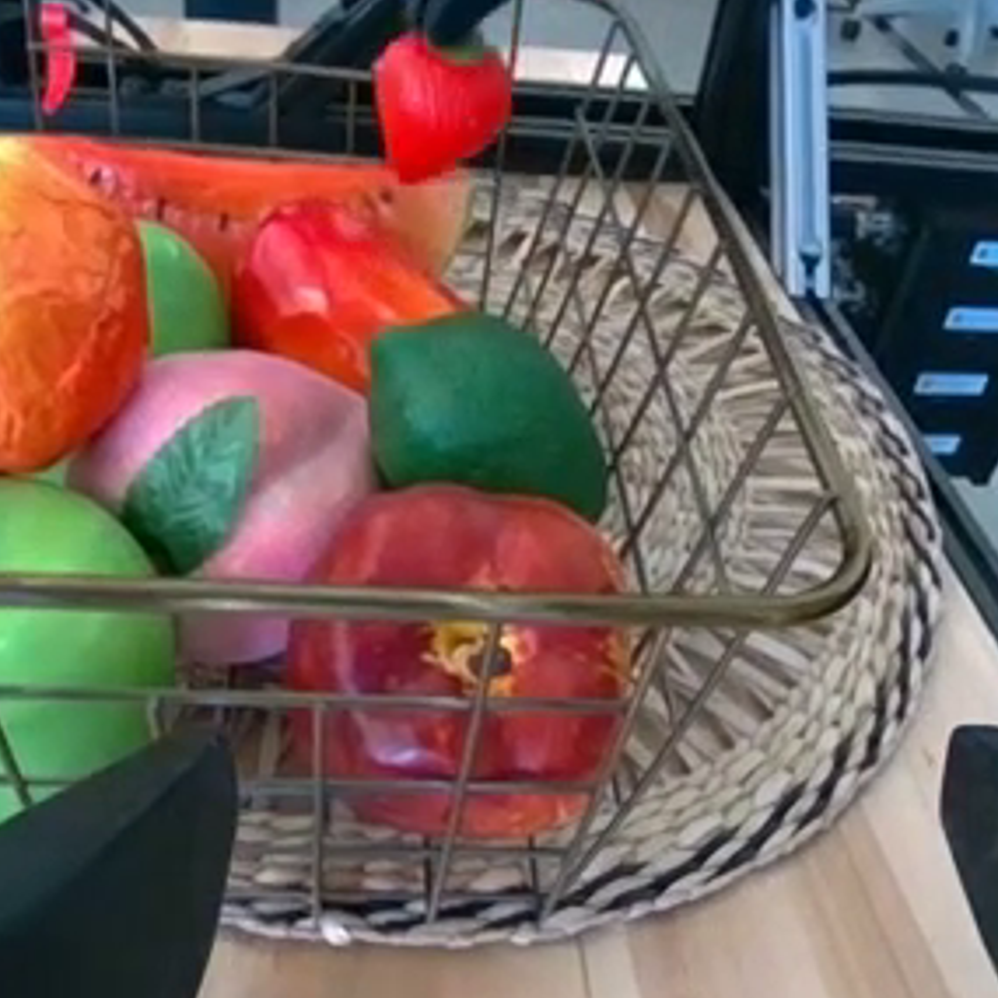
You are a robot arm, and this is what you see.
Give your best guess for how wide the small red berry @ 439,92 is. About 3.8 centimeters, judging by the image.
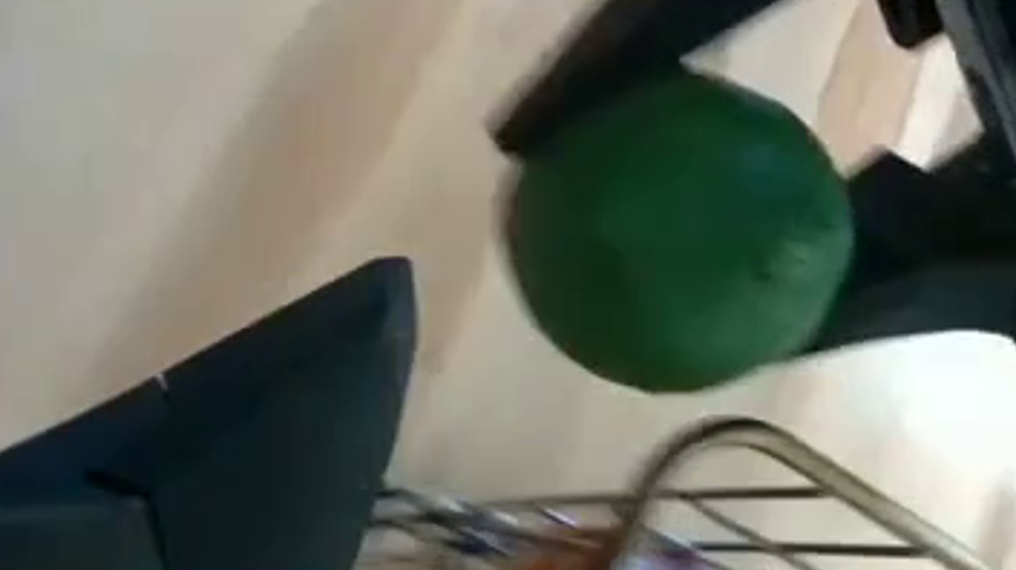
Give your best guess for how wide the green fruit @ 680,225 is. About 4.9 centimeters, judging by the image.
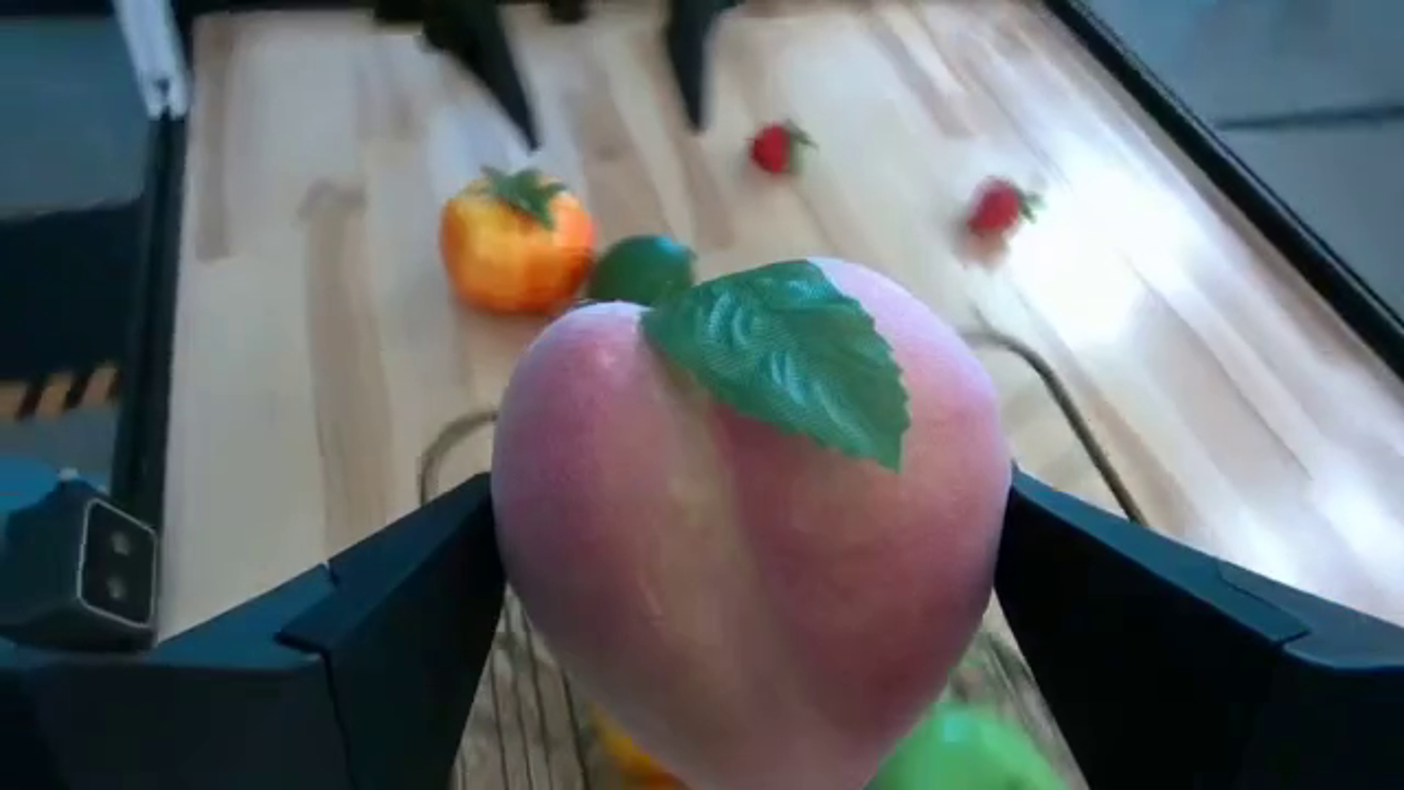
Give your best guess for how wide the leaf @ 793,350 is. About 3.2 centimeters, judging by the image.
